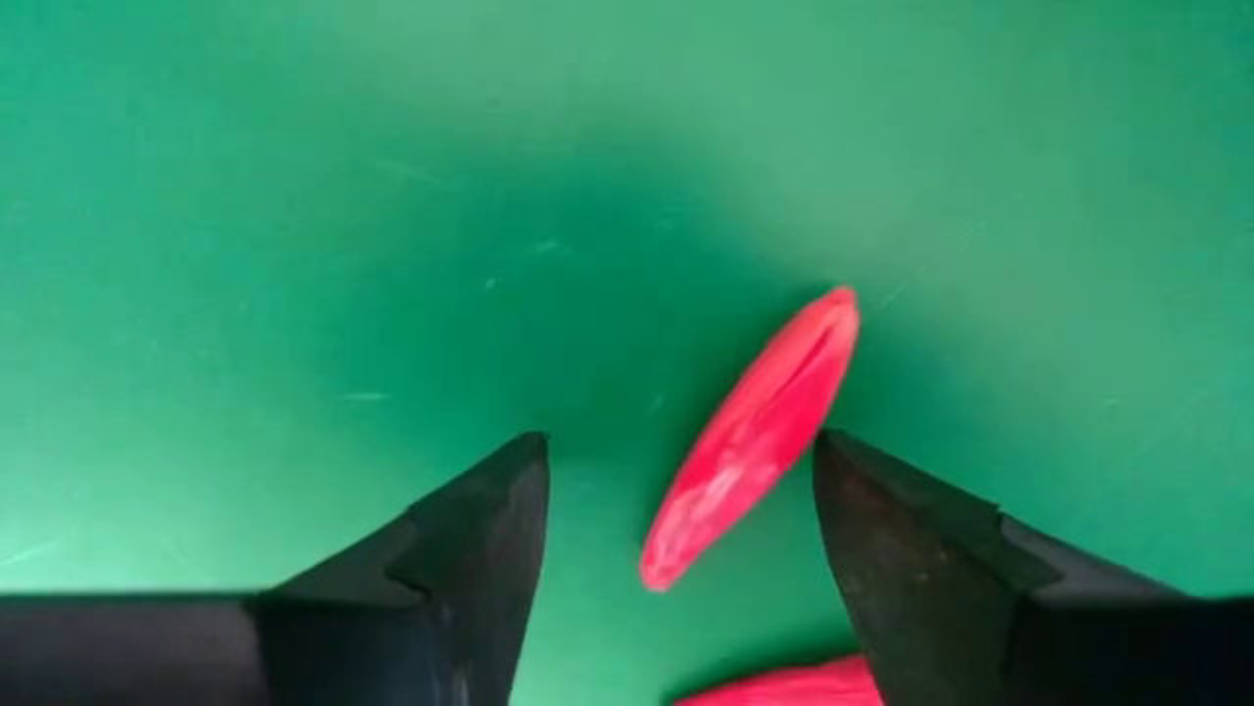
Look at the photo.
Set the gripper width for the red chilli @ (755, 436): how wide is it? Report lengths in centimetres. The real width of the red chilli @ (755, 436) is roughly 1.7 centimetres.
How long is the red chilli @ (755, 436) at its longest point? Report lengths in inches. The true length of the red chilli @ (755, 436), not its pixel size, is 2.6 inches.
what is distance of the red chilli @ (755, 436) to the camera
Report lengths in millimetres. The estimated depth of the red chilli @ (755, 436) from the camera is 109 millimetres.
